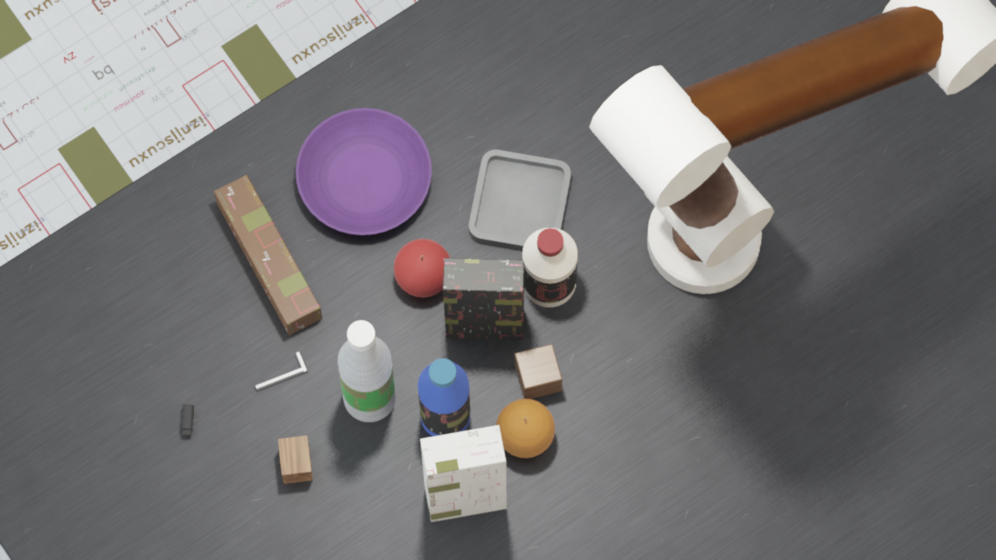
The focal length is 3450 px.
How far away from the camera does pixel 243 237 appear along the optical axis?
4.001 metres

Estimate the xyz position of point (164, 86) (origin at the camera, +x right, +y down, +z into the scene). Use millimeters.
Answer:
(-462, -268, 4780)

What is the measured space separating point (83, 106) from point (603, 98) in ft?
3.181

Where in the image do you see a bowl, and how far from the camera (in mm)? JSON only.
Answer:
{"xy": [363, 171], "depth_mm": 4065}

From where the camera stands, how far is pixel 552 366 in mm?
3940

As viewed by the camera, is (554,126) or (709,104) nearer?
(709,104)

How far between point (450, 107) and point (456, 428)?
40.9 cm

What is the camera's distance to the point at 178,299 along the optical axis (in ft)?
13.181

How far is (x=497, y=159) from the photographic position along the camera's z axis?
4.070 m

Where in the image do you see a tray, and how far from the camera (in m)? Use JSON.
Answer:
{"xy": [517, 197], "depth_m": 4.054}

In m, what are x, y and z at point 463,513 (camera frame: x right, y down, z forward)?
(-0.039, 0.265, 3.917)

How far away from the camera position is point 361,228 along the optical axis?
402.7 cm

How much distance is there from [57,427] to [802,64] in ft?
3.211

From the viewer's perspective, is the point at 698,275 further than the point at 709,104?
Yes

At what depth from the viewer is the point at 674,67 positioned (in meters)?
4.112

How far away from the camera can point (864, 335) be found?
3.998m

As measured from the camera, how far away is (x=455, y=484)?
12.472ft

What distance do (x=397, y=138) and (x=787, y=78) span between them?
627mm

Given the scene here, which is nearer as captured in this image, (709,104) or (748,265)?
(709,104)
